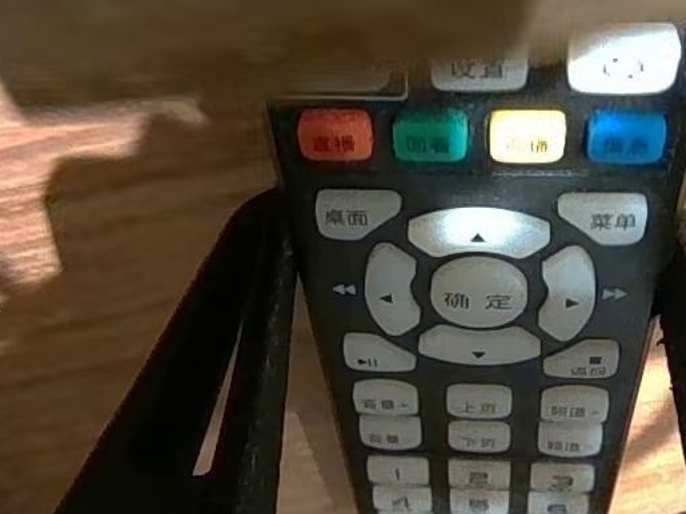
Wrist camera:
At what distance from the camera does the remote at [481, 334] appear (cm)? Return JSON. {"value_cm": 13.1}
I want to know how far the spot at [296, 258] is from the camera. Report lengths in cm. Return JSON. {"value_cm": 13.1}
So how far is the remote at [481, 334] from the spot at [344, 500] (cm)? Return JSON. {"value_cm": 9.0}
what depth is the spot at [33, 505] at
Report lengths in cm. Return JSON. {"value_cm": 21.1}
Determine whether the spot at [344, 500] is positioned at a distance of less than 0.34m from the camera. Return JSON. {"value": true}
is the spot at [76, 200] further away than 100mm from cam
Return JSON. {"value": true}
